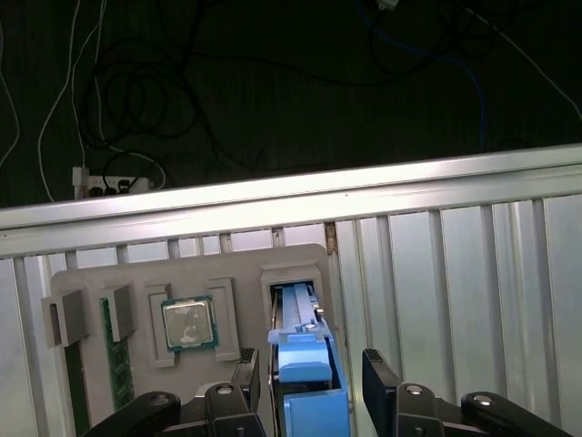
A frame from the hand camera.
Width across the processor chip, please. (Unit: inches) 1.4
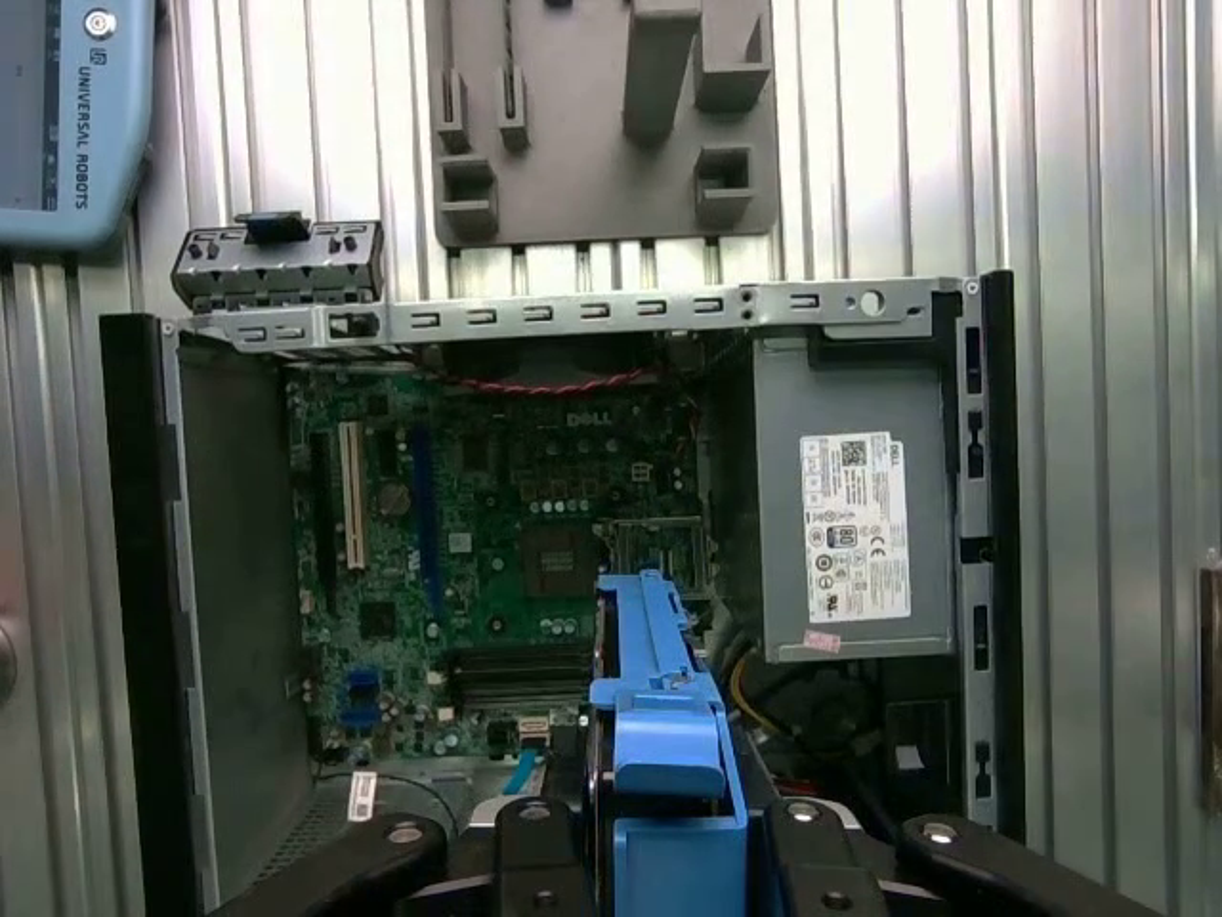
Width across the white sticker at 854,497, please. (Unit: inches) 1.7
